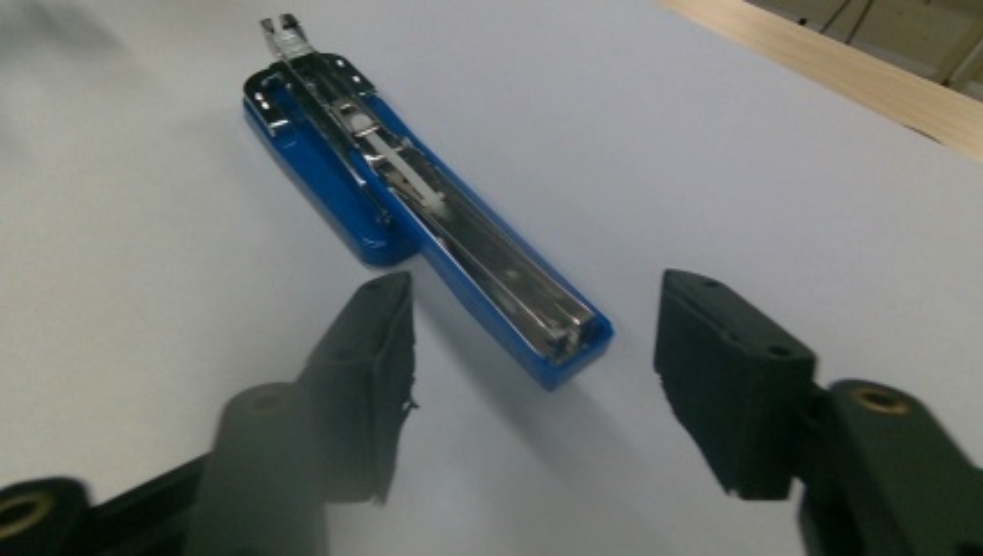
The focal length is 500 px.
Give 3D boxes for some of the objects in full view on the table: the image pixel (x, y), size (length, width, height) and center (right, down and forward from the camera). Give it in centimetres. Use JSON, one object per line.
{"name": "blue stapler", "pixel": [383, 191], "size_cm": [20.8, 5.2, 4.0], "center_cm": [-3.8, -3.7, 19.2]}

